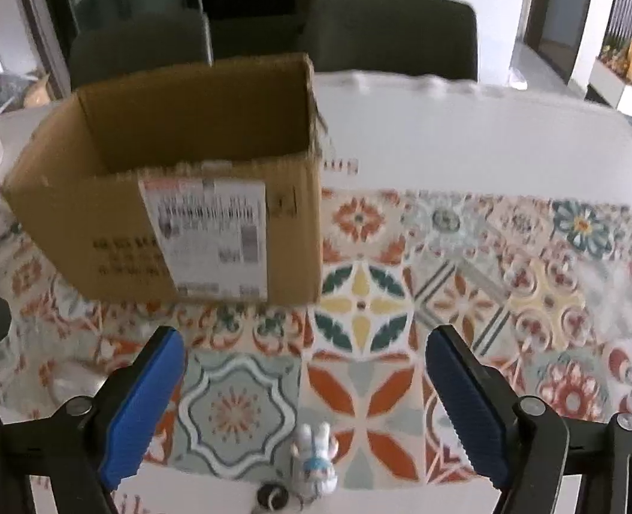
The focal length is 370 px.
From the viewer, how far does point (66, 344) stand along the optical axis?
0.29 meters

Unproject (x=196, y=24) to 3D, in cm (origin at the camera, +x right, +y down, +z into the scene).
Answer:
(-22.7, -43.9, 57.5)

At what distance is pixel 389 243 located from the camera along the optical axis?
35.3cm

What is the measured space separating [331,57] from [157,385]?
2.561 feet

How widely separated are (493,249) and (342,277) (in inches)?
6.23

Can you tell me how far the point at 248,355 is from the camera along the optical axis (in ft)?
0.94

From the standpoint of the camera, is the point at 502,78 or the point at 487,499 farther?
the point at 502,78

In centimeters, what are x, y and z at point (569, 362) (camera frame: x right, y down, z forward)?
(22.6, 9.8, 26.4)

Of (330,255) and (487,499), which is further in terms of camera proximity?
(330,255)

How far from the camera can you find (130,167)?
1.182 feet

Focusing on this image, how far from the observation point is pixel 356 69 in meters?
0.72

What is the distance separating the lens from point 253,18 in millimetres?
2770

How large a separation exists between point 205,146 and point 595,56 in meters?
2.87

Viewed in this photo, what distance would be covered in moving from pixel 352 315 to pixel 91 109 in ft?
1.05

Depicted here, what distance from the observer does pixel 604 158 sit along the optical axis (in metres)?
0.44

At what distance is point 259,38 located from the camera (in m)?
2.50

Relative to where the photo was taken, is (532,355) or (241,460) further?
(532,355)

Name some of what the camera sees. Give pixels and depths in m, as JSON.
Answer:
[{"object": "dark round tag", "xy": [271, 497], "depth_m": 0.215}, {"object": "small white figurine keychain", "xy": [315, 461], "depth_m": 0.215}]
